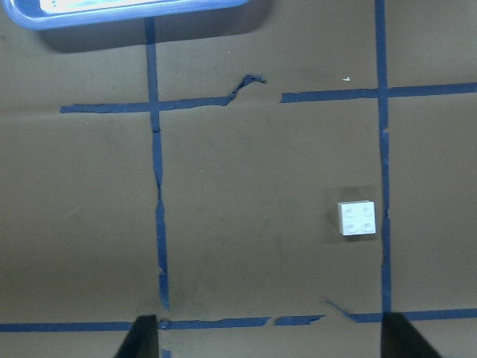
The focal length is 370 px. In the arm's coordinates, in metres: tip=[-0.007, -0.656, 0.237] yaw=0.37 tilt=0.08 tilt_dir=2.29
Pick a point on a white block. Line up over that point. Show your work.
White block: at (357, 221)
Going straight down, the gripper lands at: (259, 240)
Offset right in the picture ≈ 0.099 m
Offset up in the picture ≈ 0.021 m
Picture right, in the arm's axes = (cos(yaw), sin(yaw)) = (cos(0.37), sin(0.37)) = (0.932, 0.362)
Picture up, in the arm's axes = (-sin(yaw), cos(yaw)) = (-0.362, 0.932)
Move = offset right × picture right + offset up × picture up = 0.099 × (0.932, 0.362) + 0.021 × (-0.362, 0.932) = (0.085, 0.055) m
New position = tip + move = (-0.007, -0.656) + (0.085, 0.055) = (0.078, -0.601) m
Distance to move = √(0.085² + 0.055²) = 0.101 m
Lined up to begin with (within 0.02 m)? 0.101 ≥ 0.02, so no
